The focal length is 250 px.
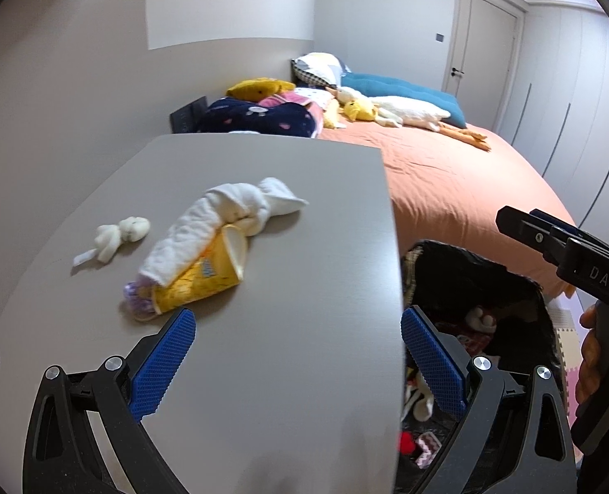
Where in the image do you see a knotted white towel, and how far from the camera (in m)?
(232, 213), 0.232 m

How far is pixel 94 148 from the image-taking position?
0.31 meters

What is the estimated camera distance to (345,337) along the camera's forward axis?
20.0 centimetres

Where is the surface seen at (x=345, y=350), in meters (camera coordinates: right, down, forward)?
(0.034, 0.084, 0.193)

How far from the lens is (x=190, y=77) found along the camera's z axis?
526 mm

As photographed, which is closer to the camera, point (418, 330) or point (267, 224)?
point (418, 330)

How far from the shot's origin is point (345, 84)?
1.61 meters

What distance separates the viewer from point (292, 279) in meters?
0.24

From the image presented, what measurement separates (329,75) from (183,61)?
1.42 m

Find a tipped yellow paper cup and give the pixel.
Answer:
(208,279)

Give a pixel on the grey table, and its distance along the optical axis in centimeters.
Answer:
(298, 229), 28.6 centimeters

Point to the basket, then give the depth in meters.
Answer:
(484,279), 0.370 meters

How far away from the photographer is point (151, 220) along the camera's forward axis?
0.29 m

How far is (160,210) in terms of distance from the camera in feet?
0.99

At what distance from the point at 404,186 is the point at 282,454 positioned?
37.49 inches

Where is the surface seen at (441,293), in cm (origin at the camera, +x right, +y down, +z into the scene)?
(25.0, 8.5, 41.3)

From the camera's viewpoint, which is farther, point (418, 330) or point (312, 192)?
point (312, 192)

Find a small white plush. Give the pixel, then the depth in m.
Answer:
[121, 233], 0.241 m

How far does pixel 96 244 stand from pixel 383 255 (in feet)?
1.07

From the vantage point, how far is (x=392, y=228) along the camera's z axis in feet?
0.97

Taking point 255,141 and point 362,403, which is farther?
point 255,141

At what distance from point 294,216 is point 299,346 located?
0.16 m
